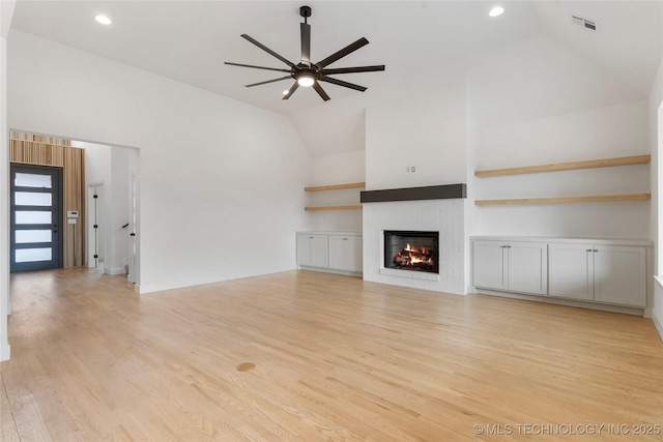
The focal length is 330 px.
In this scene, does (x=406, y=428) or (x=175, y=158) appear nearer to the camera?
(x=406, y=428)

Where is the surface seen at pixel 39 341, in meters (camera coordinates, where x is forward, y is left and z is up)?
(3.22, 2.87, -1.18)

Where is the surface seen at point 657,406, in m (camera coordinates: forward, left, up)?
(2.03, -2.02, -1.15)

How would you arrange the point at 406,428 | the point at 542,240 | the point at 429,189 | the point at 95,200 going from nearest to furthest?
the point at 406,428 < the point at 542,240 < the point at 429,189 < the point at 95,200

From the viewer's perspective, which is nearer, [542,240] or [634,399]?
[634,399]

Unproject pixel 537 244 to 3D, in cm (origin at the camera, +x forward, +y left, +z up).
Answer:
(448, -282, -33)

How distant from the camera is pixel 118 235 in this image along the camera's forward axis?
742 centimetres

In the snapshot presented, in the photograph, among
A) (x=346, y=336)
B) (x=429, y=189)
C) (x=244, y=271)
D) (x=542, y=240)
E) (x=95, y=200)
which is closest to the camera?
(x=346, y=336)

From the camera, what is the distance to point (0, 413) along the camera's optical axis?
2.01 m

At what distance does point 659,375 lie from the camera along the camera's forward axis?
2.43 meters

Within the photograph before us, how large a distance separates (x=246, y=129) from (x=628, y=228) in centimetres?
646

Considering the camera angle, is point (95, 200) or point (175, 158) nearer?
point (175, 158)

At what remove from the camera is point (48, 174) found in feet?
27.2

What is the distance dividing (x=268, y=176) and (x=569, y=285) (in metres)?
5.62

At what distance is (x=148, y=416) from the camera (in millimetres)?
1974

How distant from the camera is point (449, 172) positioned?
207 inches

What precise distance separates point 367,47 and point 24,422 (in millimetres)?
4933

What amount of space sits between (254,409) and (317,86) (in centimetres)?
327

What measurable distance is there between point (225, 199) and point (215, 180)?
39cm

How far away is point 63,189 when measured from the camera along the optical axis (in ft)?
27.8

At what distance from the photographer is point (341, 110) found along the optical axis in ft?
21.7

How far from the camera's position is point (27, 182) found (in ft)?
26.3

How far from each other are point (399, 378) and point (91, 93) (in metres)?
5.44
